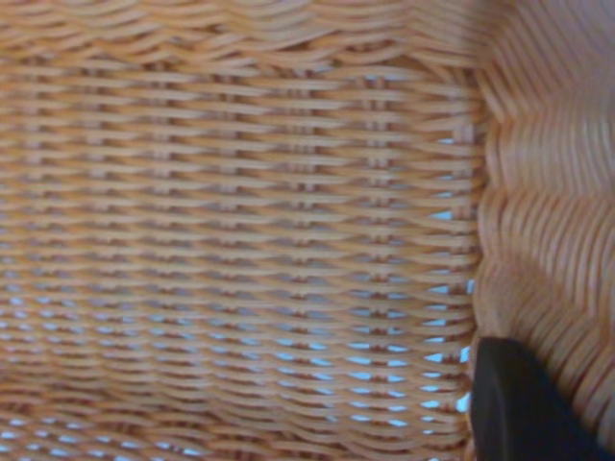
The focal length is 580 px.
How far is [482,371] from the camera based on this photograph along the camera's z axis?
11.2 cm

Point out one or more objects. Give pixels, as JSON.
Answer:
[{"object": "weave", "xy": [240, 191]}]

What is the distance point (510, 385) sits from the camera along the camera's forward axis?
0.102 meters

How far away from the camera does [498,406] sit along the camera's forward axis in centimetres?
9.8

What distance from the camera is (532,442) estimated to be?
0.285ft

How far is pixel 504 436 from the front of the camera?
0.089 m
